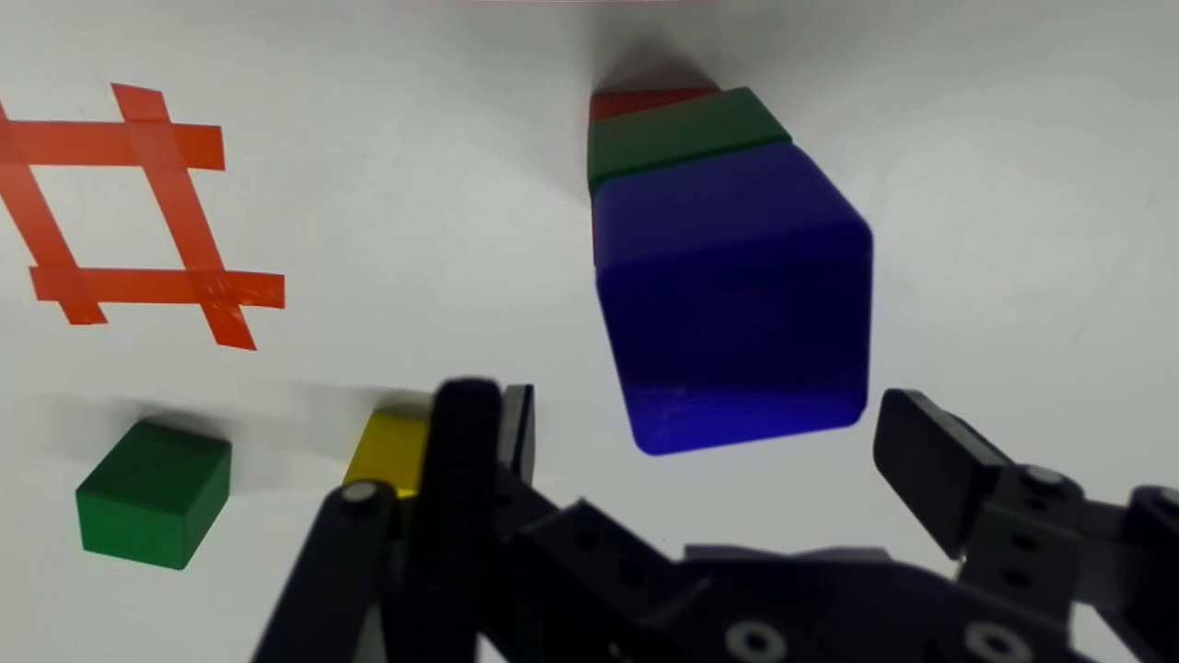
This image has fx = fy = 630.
If the green block near (x=153, y=494) and the blue block near (x=730, y=233) traded places in a tray, with the green block near (x=153, y=494) moving to where the blue block near (x=730, y=233) is, which way in the image would the green block near (x=153, y=494) move, right or left?
right
If objects are stored in an array ordered by image column, with index 0 at the left, which gets the last index: the blue block near (x=730, y=233) or the green block near (x=153, y=494)?
the blue block
Which side of the photo, top or bottom, should a crop start from so that the blue block near (x=730, y=233) disappears before the green block near (x=153, y=494)?
top
